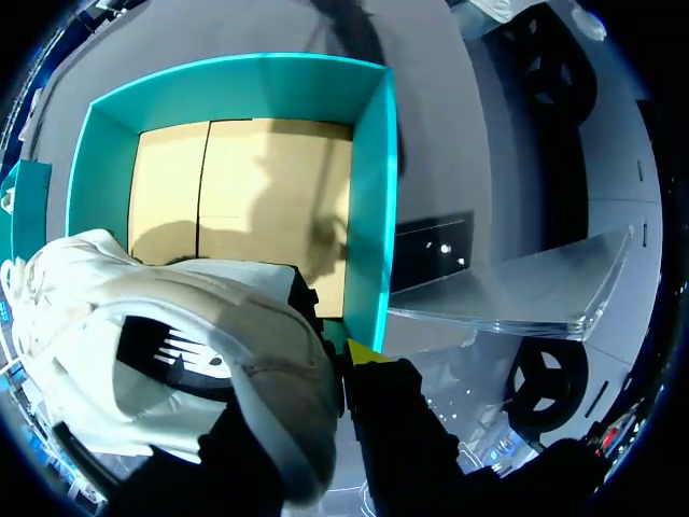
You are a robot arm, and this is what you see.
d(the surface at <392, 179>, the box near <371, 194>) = 4.3 centimeters.
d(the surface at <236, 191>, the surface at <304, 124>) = 13.3 centimeters.
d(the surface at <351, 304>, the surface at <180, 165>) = 31.5 centimeters.
